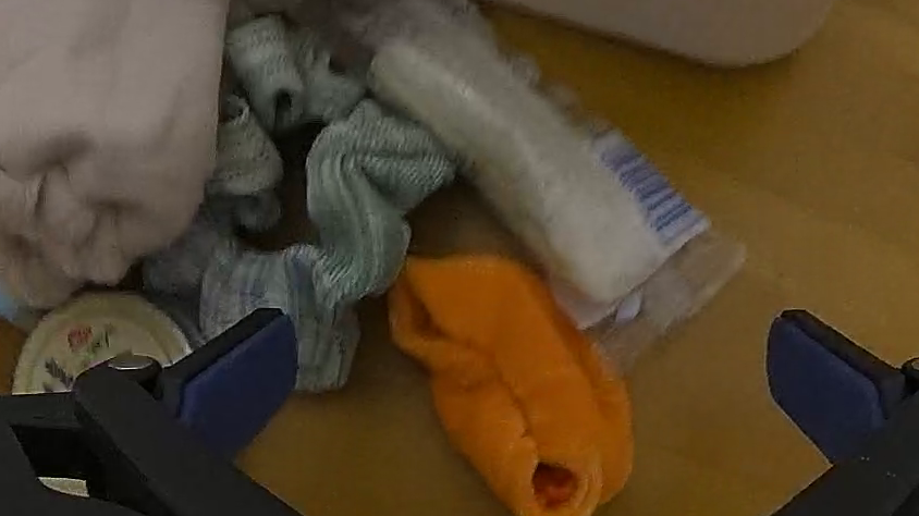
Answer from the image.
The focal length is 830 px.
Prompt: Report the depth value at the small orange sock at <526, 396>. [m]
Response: 0.160 m

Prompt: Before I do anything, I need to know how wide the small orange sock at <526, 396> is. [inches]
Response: 1.4 in

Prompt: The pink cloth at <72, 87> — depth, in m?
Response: 0.141 m

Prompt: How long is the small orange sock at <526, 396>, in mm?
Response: 64 mm

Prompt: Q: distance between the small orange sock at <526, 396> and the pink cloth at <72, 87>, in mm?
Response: 108 mm

